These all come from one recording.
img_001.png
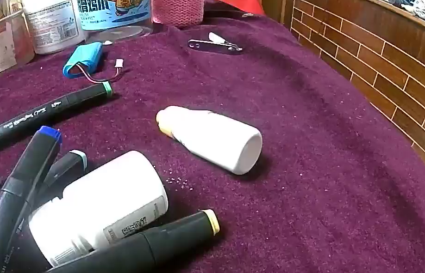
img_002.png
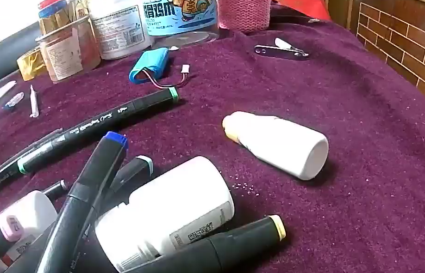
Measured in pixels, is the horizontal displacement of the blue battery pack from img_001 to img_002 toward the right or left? right
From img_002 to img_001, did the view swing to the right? yes
